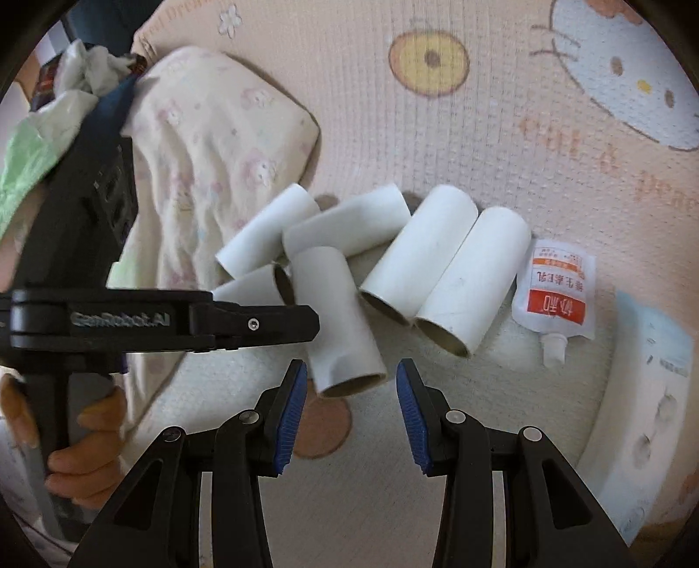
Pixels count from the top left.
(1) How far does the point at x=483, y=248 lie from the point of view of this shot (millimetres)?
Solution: ~163 millimetres
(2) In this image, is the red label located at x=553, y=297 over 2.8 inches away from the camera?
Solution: yes
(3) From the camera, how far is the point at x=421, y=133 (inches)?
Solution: ~8.1 inches
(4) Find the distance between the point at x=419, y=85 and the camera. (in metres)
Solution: ~0.174 metres
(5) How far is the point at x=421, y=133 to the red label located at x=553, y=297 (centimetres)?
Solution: ~17.6 centimetres
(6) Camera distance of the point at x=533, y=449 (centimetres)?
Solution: ~5.5 centimetres
